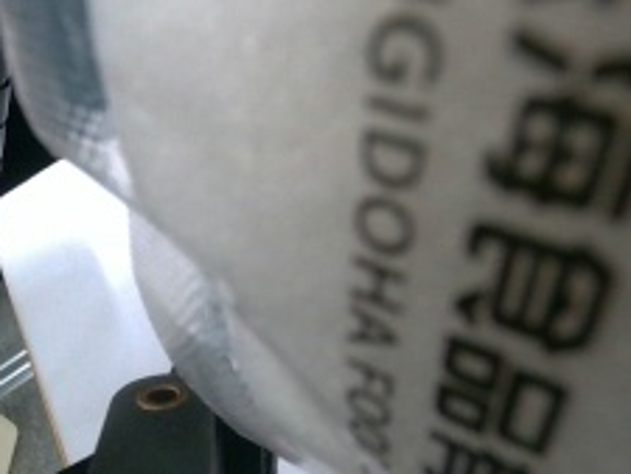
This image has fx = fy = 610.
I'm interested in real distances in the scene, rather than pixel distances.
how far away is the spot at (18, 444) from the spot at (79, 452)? The distance separating the spot at (79, 452) and the spot at (18, 444) is roughly 40.5 in.
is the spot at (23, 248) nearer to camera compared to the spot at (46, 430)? yes
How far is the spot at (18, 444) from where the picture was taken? Looking through the camera, the spot at (18, 444) is about 44.0 in away.
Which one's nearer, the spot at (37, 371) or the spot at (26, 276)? Of the spot at (26, 276) and the spot at (37, 371), the one nearer the lens is the spot at (37, 371).
